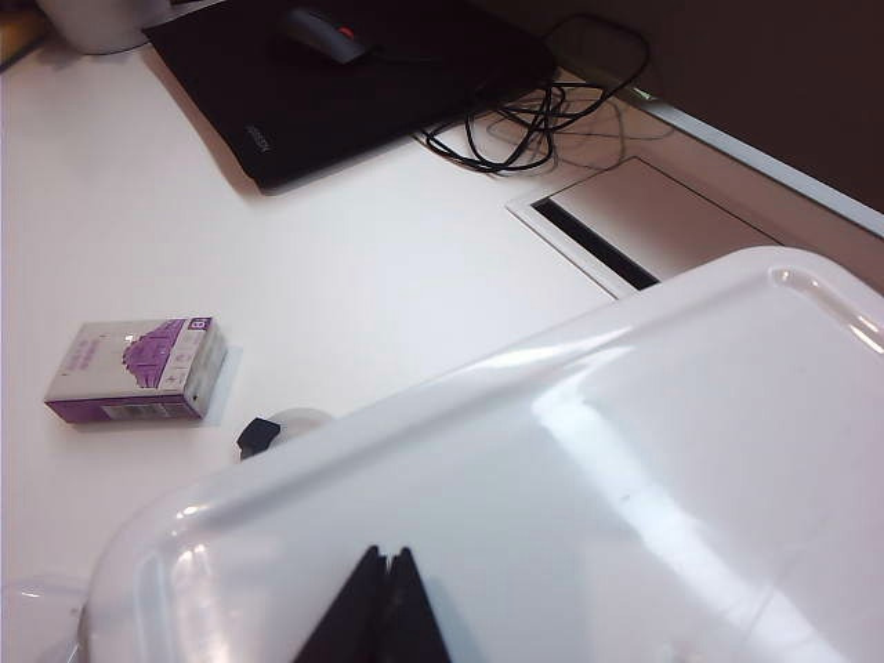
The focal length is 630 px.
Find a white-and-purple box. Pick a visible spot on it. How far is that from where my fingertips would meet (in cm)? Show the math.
Where the fingertips would meet: pixel (391, 574), depth ≈ 9.6 cm
White-and-purple box: pixel (142, 369), depth ≈ 32.8 cm
Ahead = object depth - fingertip depth = 32.8 - 9.6 = 23.2 cm
Right of the fingertips ≈ -15.1 cm
Down from the fingertips ≈ -1.6 cm
Total distance = √(ahead² + right² + down²) = √(23.2² + (-15.1)² + (-1.6)²) = 27.7 cm
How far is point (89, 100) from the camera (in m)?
0.612
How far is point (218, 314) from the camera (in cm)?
39.4
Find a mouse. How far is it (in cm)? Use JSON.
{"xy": [305, 26], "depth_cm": 56.5}
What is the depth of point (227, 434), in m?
0.330
